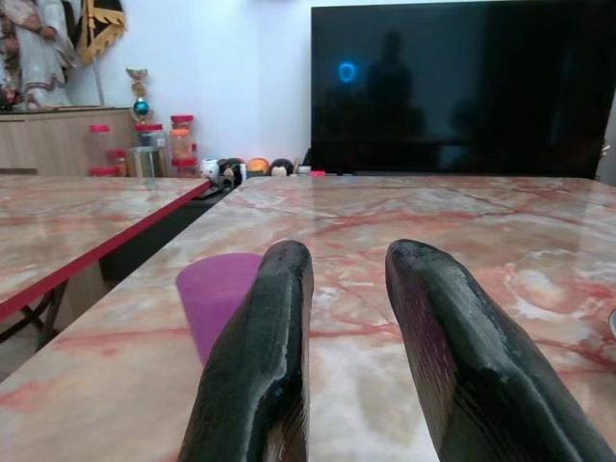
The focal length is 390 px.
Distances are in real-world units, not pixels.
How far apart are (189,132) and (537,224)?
1.350m

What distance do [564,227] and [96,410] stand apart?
66.1 centimetres

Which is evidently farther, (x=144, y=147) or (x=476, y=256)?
(x=144, y=147)

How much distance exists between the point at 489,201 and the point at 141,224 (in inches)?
26.03

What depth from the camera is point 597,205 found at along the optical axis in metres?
0.731

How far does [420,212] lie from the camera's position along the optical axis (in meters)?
0.704

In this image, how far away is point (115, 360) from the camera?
324 millimetres

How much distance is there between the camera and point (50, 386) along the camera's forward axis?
11.70 inches

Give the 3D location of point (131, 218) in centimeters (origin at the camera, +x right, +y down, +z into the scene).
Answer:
(-32.8, -1.6, 72.2)

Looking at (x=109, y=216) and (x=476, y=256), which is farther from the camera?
(x=109, y=216)

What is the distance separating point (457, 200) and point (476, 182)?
0.665ft

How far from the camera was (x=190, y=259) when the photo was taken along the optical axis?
1.709 feet

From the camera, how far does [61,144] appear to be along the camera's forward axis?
1332 millimetres

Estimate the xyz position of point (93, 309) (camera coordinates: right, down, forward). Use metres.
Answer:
(-0.222, 0.086, 0.403)

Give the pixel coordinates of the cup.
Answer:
[217,295]

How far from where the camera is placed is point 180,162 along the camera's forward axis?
1578 mm

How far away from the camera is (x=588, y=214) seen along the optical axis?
2.221 ft

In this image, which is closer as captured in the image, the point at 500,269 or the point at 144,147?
the point at 500,269
